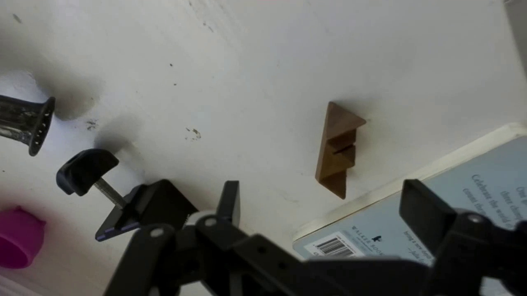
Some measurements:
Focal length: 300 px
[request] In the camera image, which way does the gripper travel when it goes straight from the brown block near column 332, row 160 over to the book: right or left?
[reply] right
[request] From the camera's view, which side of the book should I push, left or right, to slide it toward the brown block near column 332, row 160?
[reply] right
